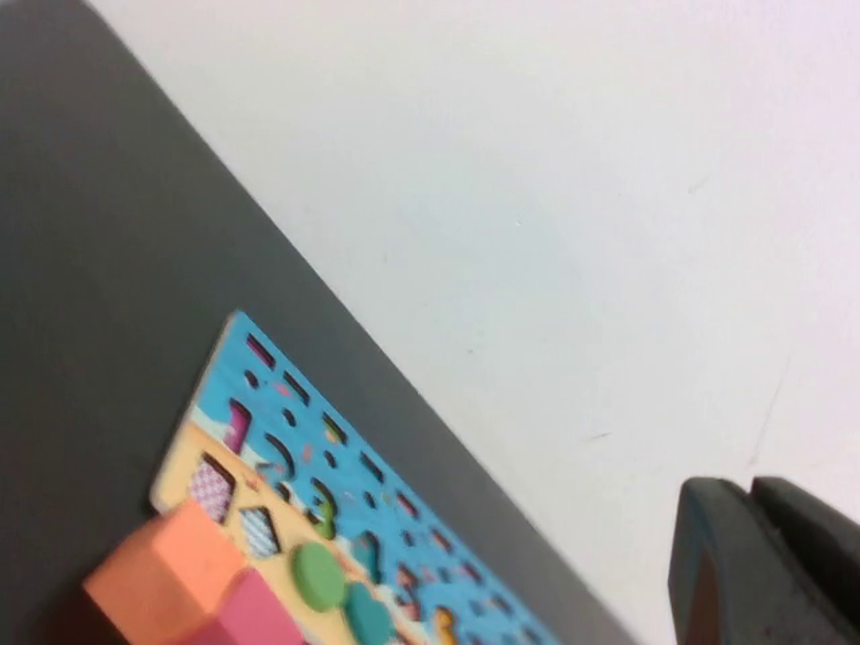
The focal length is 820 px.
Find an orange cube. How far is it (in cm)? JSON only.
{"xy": [168, 577], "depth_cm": 30.8}
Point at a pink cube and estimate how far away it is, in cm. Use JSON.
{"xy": [251, 617], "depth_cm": 32.9}
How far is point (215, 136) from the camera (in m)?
0.656
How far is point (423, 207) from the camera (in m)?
0.690
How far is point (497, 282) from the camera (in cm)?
72.5
